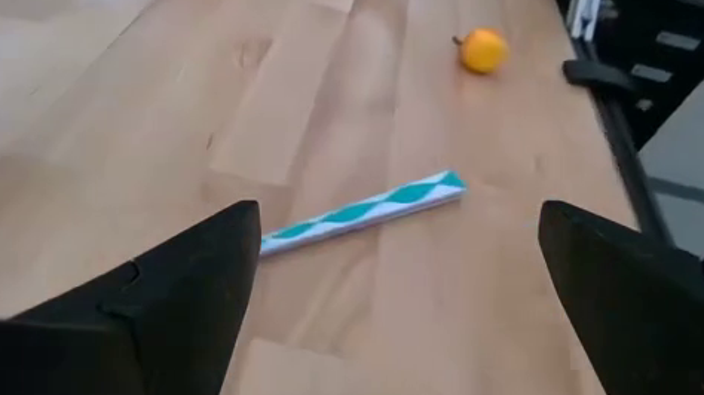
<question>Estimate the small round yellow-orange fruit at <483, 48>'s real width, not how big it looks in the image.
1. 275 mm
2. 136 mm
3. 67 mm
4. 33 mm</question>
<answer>4. 33 mm</answer>
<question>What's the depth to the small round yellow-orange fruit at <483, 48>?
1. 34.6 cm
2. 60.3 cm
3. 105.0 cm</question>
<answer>1. 34.6 cm</answer>
